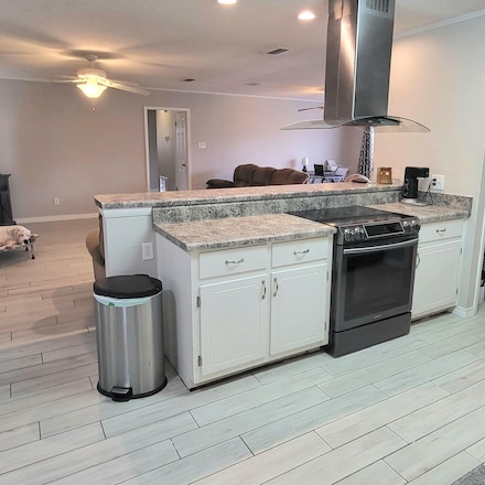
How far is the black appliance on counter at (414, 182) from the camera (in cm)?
356.1
